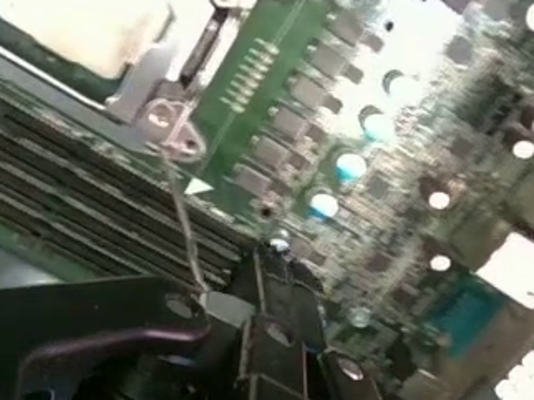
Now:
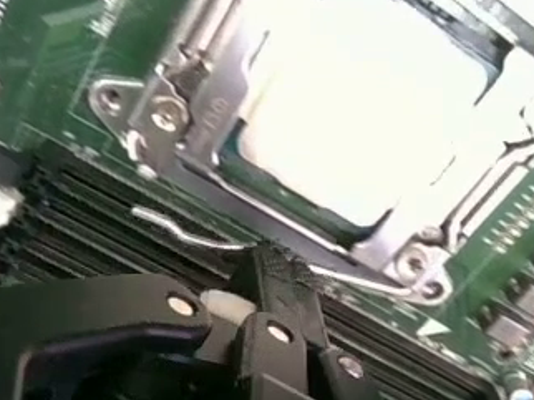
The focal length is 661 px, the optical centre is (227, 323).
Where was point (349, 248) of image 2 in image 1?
[104, 102]
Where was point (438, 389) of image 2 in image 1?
[216, 248]
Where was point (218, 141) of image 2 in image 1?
out of view
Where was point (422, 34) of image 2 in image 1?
out of view
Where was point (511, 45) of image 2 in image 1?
out of view
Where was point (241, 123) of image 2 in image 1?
out of view
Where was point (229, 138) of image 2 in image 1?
out of view
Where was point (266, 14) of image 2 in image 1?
out of view
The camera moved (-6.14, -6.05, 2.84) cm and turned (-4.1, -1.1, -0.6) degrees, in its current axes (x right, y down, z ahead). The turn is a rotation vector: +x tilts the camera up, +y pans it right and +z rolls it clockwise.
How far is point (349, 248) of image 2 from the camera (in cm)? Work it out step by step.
In image 1: (104, 102)
Lens distortion: small
With the camera's turn undone = (104, 102) rotated by (4.1, 1.1, 0.6) degrees = (117, 48)
Disparity in x = 117 - 349 = -232 px
Pixels from centre = 117 - 227 = -110 px
Depth = (focal length * move right - pixels from centre * move ahead) / disparity = (661 * (-6.14) - (-110) * 2.84) / (-232) = (-4058.54 - (-312.4)) / (-232) = -3746.14 / (-232) = 16.1 cm
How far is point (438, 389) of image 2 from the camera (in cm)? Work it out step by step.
In image 1: (216, 248)
Lens distortion: small
With the camera's turn undone = (216, 248) rotated by (4.1, 1.1, 0.6) degrees = (230, 200)
Disparity in x = 230 - 438 = -208 px
Pixels from centre = 230 - 227 = 3 px
Depth = (focal length * move right - pixels from centre * move ahead) / disparity = (661 * (-6.14) - 3 * 2.84) / (-208) = (-4058.54 - 8.52) / (-208) = -4067.06 / (-208) = 19.6 cm
